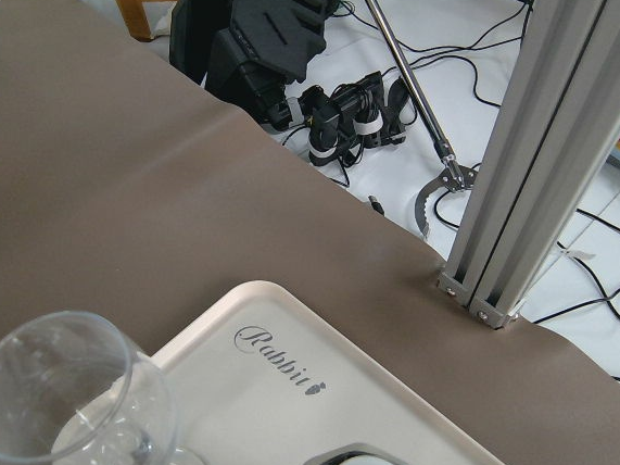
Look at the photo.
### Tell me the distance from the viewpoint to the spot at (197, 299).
Looks like 45.3 centimeters.

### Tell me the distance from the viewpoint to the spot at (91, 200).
Looks like 53.3 centimeters.

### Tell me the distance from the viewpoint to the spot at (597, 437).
Looks like 37.2 centimeters.

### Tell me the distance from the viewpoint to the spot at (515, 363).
Looks like 40.9 centimeters.

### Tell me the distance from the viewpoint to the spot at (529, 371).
Looks like 40.4 centimeters.

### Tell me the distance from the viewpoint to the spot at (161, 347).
Looks like 42.3 centimeters.

